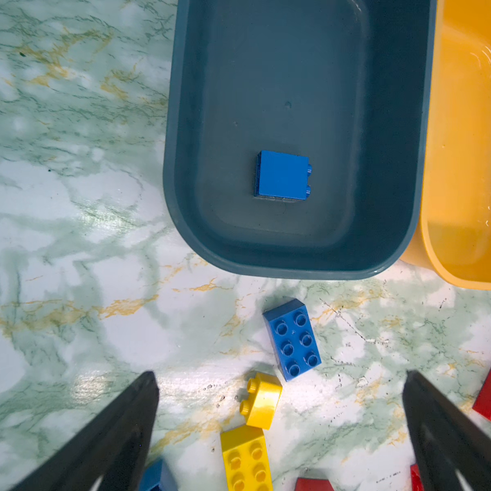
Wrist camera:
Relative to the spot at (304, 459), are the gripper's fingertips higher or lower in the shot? Higher
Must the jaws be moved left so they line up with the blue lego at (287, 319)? No
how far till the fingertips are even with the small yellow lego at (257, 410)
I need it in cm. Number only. 6.9
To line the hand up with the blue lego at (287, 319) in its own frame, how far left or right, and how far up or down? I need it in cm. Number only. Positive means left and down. [-1.1, 6.7]
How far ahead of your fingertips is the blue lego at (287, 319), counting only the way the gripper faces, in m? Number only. 0.100
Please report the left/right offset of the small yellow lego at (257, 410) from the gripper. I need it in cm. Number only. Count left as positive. 1.3
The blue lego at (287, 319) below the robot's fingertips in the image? No
